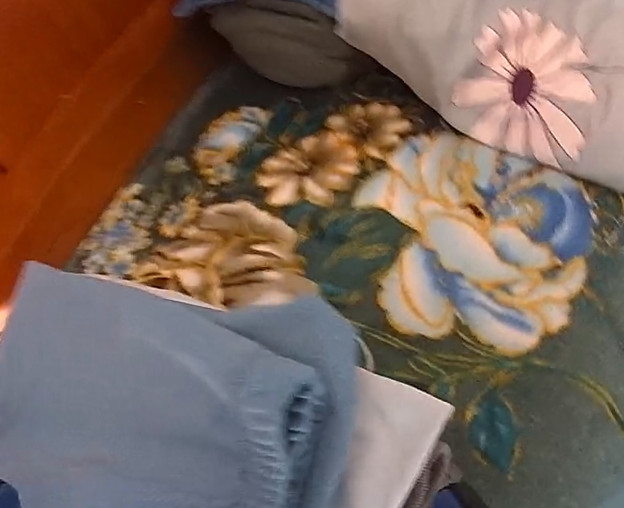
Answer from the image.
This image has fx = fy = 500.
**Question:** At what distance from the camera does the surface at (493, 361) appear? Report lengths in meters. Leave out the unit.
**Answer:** 0.32

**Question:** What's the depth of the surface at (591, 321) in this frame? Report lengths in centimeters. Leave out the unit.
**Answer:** 31

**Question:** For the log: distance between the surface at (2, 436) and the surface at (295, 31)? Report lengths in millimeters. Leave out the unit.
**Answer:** 408

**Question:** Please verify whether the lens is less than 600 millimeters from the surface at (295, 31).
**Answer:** yep

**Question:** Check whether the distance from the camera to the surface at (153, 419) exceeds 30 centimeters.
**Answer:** nope

